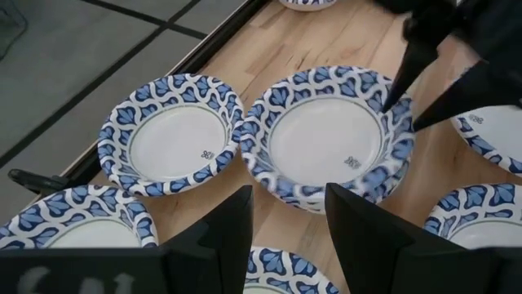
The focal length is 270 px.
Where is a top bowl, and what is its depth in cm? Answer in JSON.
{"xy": [171, 131], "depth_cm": 37.3}
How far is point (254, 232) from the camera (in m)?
0.29
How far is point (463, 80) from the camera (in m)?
0.21
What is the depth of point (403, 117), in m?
0.27
